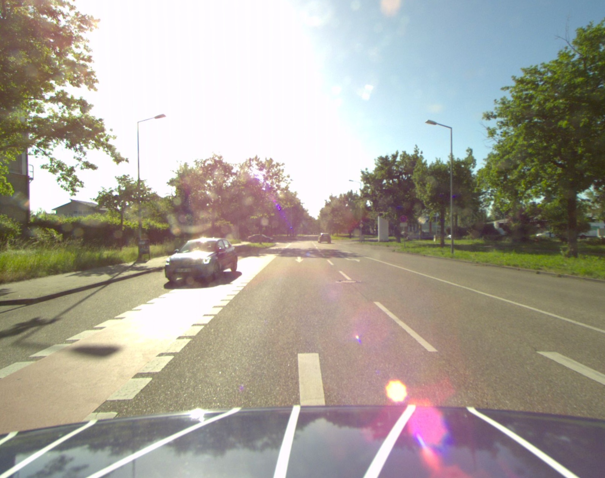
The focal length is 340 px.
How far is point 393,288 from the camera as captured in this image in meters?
9.97

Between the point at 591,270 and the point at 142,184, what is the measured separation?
24215 millimetres

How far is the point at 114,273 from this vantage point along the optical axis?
14.3 m

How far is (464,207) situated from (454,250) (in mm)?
14274

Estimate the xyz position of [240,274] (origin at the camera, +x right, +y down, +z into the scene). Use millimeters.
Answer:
(-2633, 1463, 14113)

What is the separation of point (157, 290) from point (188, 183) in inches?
997

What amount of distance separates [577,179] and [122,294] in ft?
55.6

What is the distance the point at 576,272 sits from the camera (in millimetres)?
12635

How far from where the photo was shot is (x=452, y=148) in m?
21.7

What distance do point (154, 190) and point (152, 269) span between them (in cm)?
948

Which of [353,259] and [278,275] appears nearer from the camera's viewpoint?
[278,275]

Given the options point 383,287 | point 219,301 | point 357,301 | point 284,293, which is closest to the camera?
point 357,301

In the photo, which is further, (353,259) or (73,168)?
(353,259)

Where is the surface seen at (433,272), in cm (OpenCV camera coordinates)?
(548, 140, 1431)

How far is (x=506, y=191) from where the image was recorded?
55.0ft

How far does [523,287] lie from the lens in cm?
1059

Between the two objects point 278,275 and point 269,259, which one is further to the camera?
point 269,259

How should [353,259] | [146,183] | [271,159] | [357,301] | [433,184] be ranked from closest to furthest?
[357,301], [353,259], [146,183], [433,184], [271,159]

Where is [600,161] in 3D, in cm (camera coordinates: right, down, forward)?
(979, -254, 1131)

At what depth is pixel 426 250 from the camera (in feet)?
85.7

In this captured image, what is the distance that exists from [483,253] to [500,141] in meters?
7.37

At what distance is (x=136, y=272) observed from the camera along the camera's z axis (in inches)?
585

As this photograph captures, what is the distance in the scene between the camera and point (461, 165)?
25.8 m
